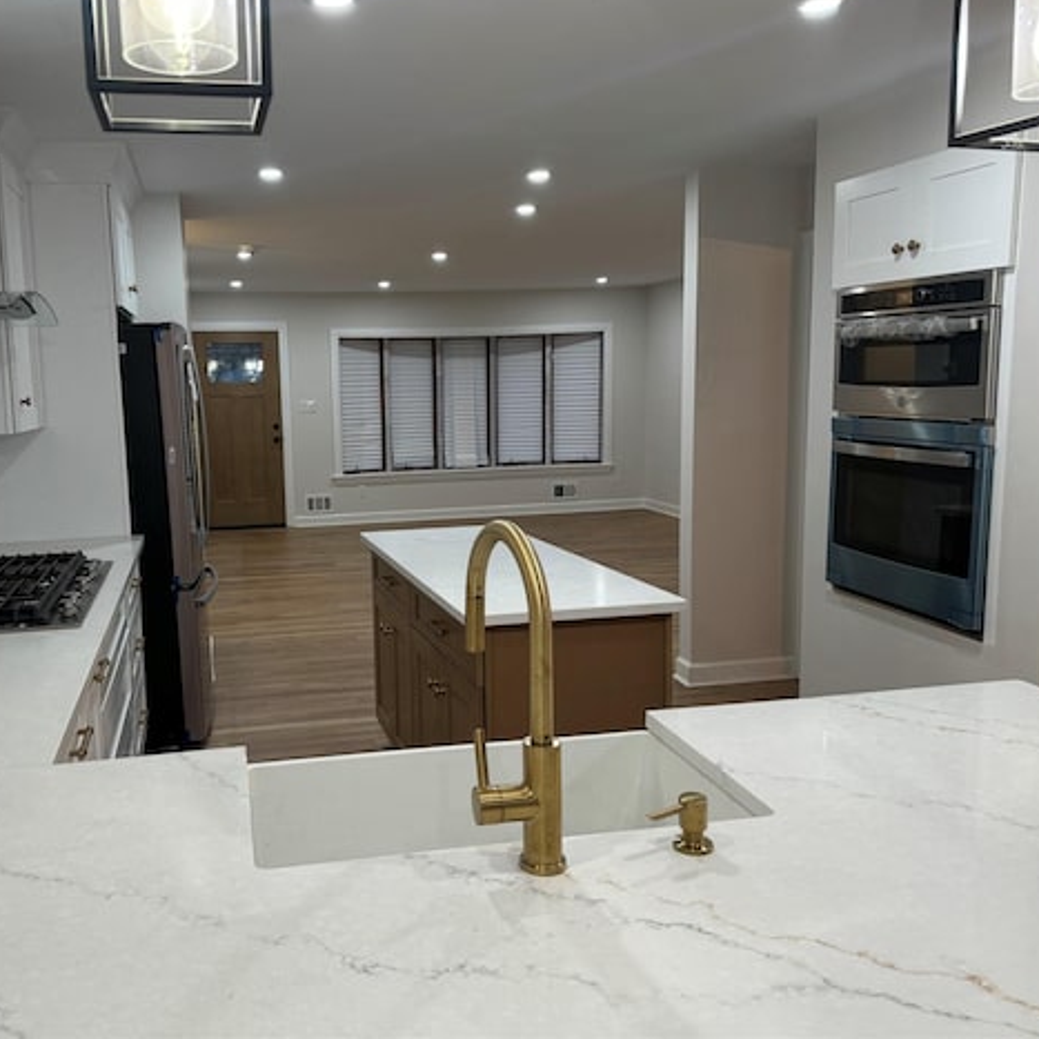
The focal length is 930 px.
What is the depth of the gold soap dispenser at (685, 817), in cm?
101.9
